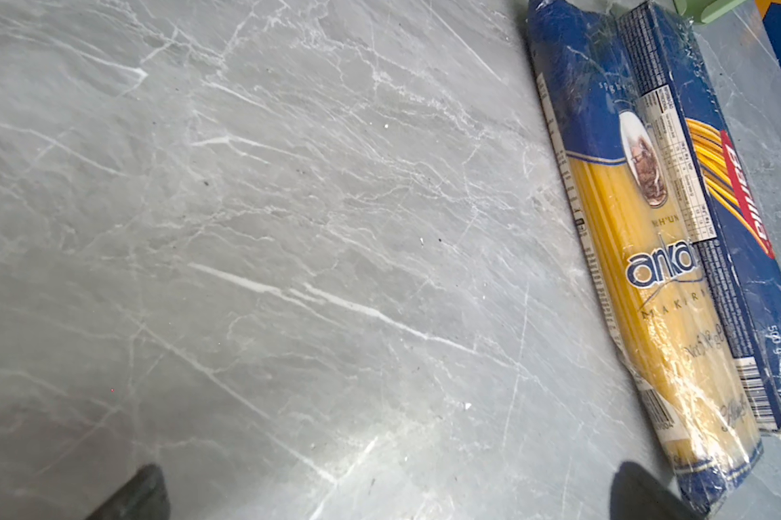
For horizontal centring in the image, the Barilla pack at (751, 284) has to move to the left.
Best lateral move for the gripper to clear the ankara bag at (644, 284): left.
